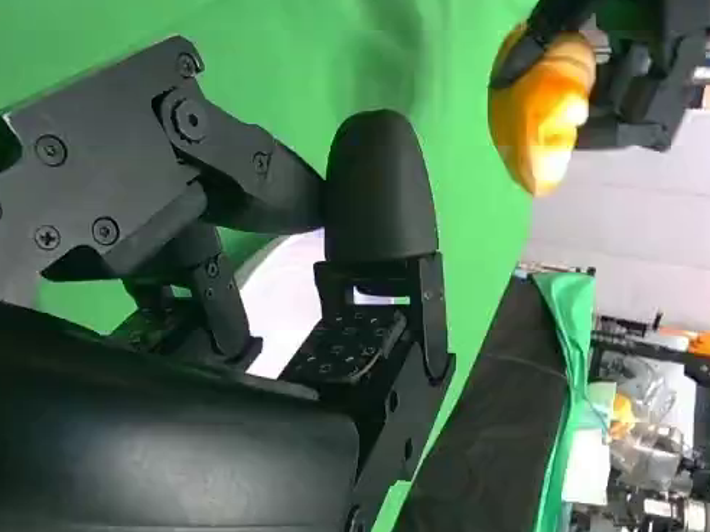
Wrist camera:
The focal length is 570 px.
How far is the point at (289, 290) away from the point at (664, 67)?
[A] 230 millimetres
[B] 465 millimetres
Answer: [A] 230 millimetres
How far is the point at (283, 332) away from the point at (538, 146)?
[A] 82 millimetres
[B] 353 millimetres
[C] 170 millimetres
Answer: [C] 170 millimetres
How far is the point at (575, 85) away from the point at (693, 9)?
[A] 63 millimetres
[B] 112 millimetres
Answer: [A] 63 millimetres
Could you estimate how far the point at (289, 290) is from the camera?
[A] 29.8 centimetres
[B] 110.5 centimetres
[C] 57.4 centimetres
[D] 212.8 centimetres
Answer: [A] 29.8 centimetres
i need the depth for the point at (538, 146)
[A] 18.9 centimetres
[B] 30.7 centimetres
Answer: [B] 30.7 centimetres
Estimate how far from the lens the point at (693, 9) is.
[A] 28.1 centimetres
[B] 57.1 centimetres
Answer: [A] 28.1 centimetres
